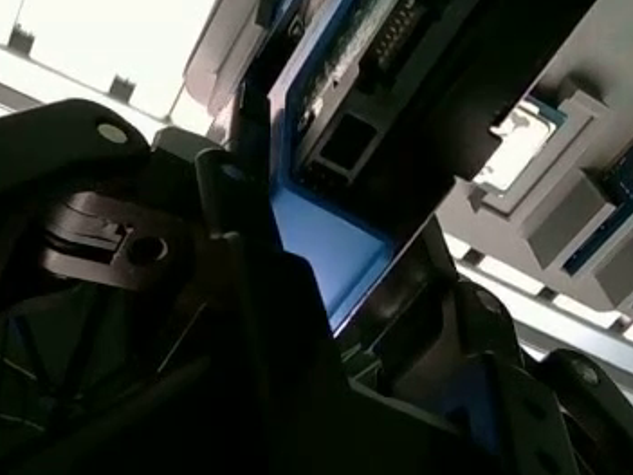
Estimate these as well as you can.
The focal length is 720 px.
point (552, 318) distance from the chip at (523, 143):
0.103 m
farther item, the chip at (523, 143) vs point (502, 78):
The chip at (523, 143)
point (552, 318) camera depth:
0.328 m
